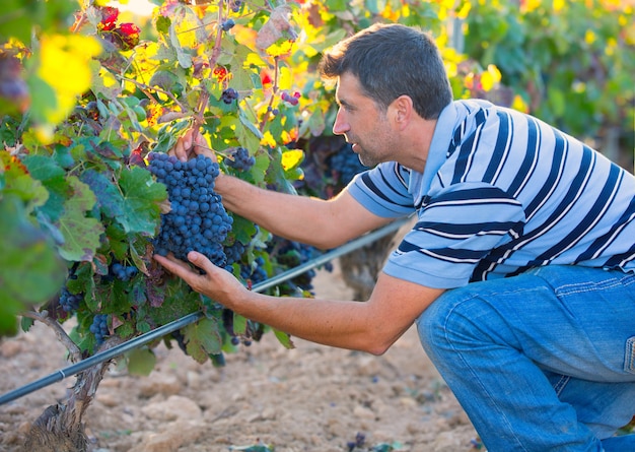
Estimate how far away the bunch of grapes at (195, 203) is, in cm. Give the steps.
Edge pixels: (186, 160), (186, 260)
Actual span ≈ 26.9 cm
Apparent span = 260 − 160 = 100 px
Focal length ≈ 840 px
Distance from the camera = focal length × actual span ÷ apparent span = 840 × 26.9 ÷ 100 = 226.0 cm
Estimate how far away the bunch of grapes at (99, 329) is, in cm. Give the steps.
Edge pixels: (98, 314), (100, 344)
Actual span ≈ 8.6 cm
Apparent span = √((100 − 98)² + (344 − 314)²) = 30 px
Distance from the camera = focal length × actual span ÷ apparent span = 840 × 8.6 ÷ 30 = 240.8 cm
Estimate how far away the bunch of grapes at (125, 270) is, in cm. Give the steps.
Edge pixels: (109, 267), (136, 274)
Actual span ≈ 7.2 cm
Apparent span = √((136 − 109)² + (274 − 267)²) = 28 px
Distance from the camera = focal length × actual span ÷ apparent span = 840 × 7.2 ÷ 28 = 216.0 cm
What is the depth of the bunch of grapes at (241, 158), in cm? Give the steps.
Edge pixels: (224, 159), (255, 159)
Actual span ≈ 9.3 cm
Apparent span = 255 − 224 = 31 px
Distance from the camera = focal length × actual span ÷ apparent span = 840 × 9.3 ÷ 31 = 252.0 cm
